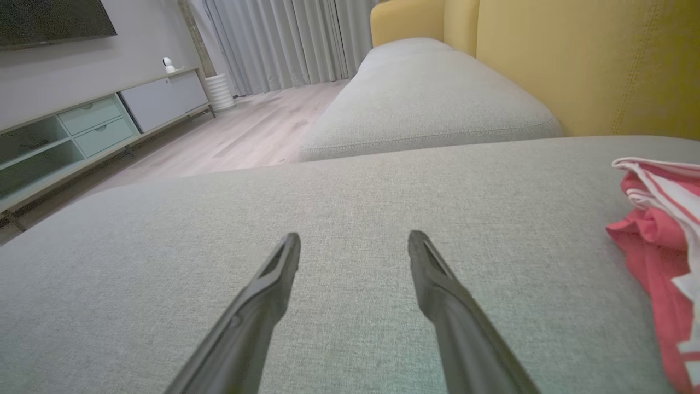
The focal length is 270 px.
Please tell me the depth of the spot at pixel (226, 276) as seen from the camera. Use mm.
Its depth is about 221 millimetres.
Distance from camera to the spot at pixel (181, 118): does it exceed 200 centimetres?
Yep
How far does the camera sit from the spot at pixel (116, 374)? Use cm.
Approximately 17 centimetres.
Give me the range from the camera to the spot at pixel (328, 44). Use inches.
Around 125 inches.
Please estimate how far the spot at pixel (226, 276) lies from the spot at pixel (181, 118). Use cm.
~276 centimetres
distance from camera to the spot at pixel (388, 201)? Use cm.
I'd estimate 27 centimetres.
